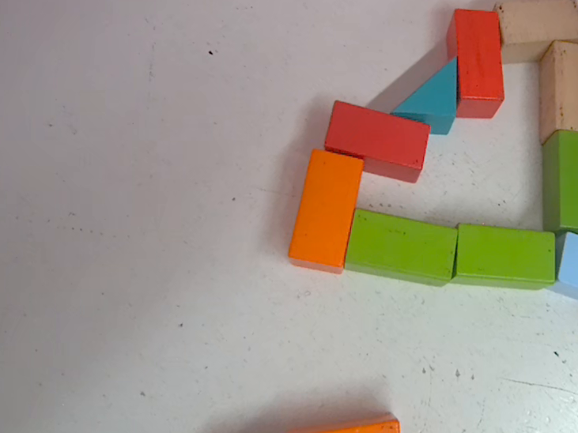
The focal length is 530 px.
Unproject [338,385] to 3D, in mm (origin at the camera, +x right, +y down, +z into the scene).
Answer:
(30, 90, 311)

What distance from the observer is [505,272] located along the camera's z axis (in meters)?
0.285

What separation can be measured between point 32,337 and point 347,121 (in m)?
0.194

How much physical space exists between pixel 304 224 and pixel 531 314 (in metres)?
0.149

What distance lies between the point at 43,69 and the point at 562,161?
311 mm

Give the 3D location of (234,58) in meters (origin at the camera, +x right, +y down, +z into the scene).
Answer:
(-0.029, -0.094, 0.361)

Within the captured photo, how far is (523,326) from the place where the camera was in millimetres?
306

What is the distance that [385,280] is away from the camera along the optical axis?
321 millimetres

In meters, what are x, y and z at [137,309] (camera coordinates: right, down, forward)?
(-0.075, 0.047, 0.332)

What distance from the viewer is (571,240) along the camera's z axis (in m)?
0.284

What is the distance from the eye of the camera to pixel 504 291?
0.311 meters

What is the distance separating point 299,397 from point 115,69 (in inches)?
8.36

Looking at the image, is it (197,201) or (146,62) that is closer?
(197,201)

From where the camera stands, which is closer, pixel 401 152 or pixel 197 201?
pixel 401 152

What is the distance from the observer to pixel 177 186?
345mm

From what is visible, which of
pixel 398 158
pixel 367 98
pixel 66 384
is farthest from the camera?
pixel 367 98

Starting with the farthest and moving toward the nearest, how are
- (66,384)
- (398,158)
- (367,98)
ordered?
(367,98) > (66,384) > (398,158)

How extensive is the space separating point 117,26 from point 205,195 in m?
0.114

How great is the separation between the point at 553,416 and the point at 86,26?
358 millimetres

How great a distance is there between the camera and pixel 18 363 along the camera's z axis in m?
0.331

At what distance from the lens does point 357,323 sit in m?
0.317

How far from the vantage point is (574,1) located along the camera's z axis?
0.319 meters
